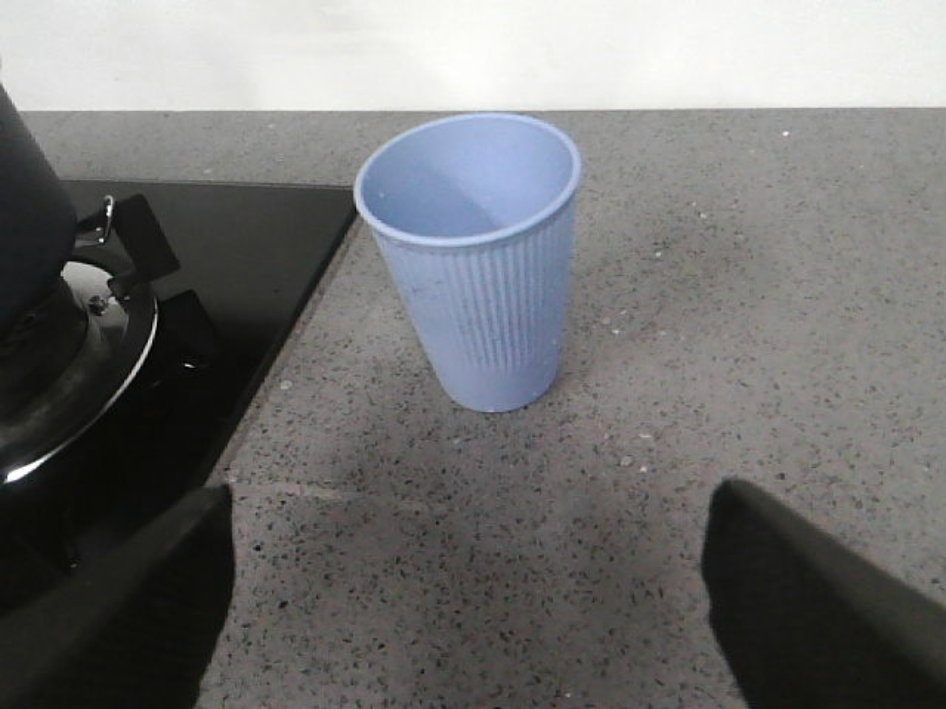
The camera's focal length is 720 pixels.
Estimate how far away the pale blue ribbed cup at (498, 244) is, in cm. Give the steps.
True span ≈ 11.3 cm
Edges: (439, 120), (557, 368)
Span in the image = √((557 − 439)² + (368 − 120)²) = 275 px
Distance = focal length × true span / span in the image = 720 × 11.3 / 275 = 29.6 cm
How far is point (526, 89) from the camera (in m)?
0.488
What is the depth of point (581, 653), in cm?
24.3
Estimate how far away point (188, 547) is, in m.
0.088
